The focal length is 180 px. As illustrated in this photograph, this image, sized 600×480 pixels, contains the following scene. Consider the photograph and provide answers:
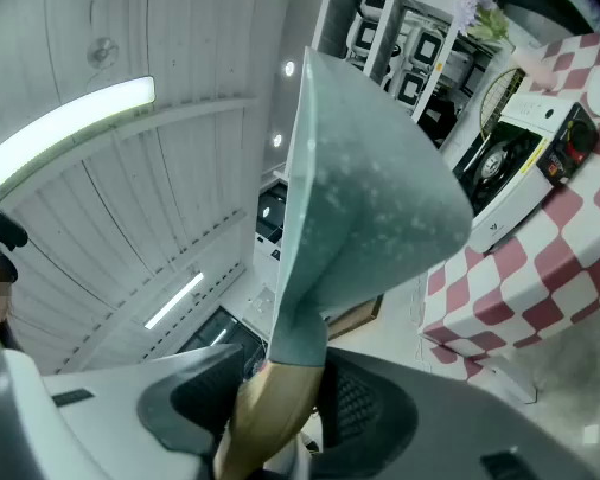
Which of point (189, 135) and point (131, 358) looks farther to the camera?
point (131, 358)

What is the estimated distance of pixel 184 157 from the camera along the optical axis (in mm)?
1690

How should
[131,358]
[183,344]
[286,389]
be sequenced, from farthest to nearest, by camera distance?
1. [183,344]
2. [131,358]
3. [286,389]

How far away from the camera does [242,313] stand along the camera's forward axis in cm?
391.2

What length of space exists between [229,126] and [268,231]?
12.415 feet

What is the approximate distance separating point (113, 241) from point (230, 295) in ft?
10.437

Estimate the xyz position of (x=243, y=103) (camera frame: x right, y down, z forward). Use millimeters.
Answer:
(-598, -1581, 1766)

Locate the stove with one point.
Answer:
[517,159]

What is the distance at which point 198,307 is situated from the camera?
3.717 m

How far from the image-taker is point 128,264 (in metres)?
1.583

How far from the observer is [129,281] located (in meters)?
1.673

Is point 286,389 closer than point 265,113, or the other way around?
point 286,389

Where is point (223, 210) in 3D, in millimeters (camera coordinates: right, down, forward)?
(-1273, -520, 2852)

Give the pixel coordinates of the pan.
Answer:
(366, 197)

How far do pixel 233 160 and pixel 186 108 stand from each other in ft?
3.831

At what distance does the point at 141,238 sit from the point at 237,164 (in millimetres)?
1700

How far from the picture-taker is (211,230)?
282.0cm

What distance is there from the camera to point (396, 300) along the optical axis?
2.266 meters

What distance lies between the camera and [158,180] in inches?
60.50
